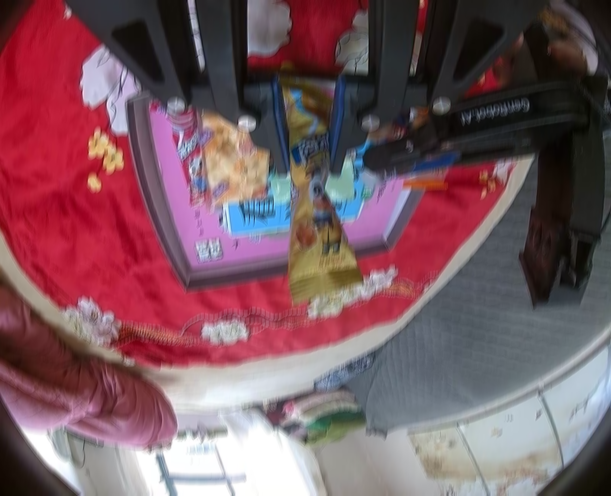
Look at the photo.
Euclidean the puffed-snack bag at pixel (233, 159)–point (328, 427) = 194cm
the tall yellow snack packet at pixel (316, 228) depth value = 9cm
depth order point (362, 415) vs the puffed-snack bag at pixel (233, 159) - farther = Point (362, 415)
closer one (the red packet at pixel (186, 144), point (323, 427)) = The red packet at pixel (186, 144)
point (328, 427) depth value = 130cm
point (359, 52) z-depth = 16cm
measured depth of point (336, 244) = 10cm
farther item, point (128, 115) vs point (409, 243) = Point (409, 243)
